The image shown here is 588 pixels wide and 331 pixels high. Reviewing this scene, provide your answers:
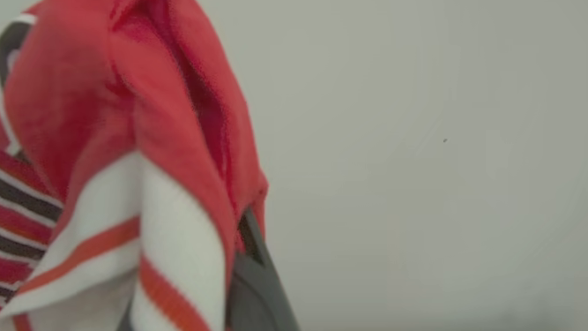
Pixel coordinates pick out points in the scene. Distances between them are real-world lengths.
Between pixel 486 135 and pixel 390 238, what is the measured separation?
146mm

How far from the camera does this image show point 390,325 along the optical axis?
56.8 cm

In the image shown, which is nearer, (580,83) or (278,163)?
(278,163)

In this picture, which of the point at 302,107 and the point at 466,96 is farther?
the point at 466,96

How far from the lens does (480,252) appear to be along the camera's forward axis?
579 millimetres

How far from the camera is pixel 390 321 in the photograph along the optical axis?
56.4 cm

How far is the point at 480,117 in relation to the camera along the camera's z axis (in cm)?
46.8

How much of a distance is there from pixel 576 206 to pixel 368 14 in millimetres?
455

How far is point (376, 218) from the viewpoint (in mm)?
471

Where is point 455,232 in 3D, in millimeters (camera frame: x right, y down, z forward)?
(185, 79, 537)

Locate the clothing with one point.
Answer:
(77, 110)

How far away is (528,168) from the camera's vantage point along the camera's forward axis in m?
0.54

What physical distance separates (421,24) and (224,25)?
0.18 metres

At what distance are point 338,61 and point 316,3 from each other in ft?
0.17

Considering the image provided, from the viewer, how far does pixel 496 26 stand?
0.43 meters

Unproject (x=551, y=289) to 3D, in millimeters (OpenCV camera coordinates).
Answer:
(392, 191, 720)

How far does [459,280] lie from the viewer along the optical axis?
58.9 centimetres
